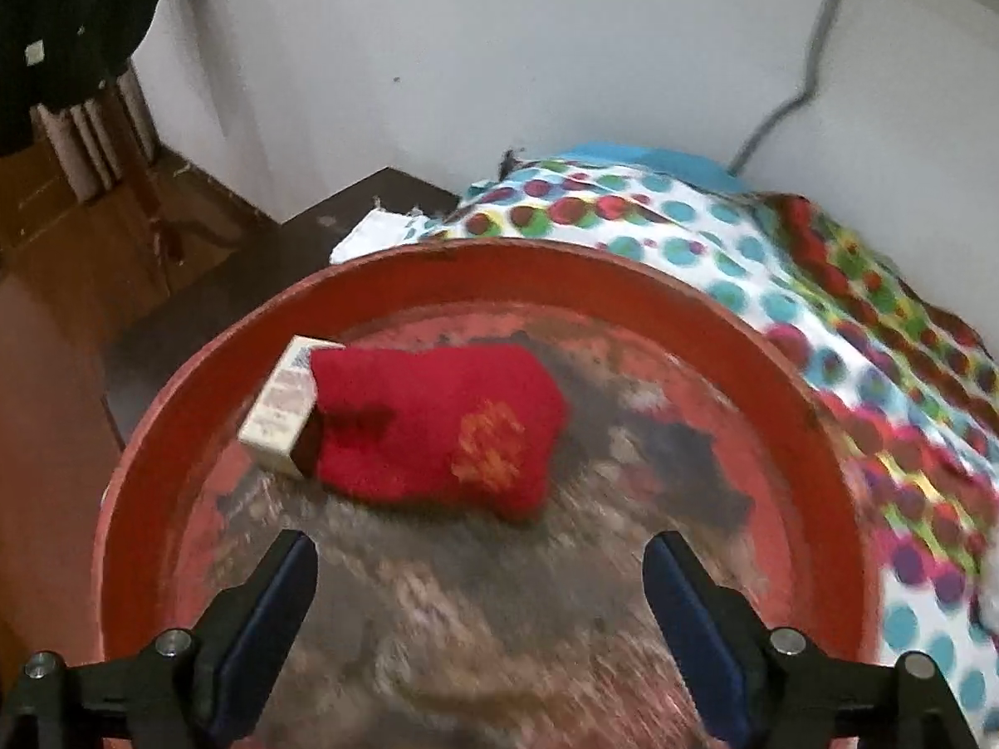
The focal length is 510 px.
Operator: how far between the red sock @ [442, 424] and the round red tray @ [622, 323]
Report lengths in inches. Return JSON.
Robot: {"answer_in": 5.2}
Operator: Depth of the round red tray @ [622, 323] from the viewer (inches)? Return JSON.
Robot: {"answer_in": 10.5}
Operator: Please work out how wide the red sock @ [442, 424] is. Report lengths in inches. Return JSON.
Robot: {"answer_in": 2.4}
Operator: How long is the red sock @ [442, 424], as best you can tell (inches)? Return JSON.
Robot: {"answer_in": 4.1}
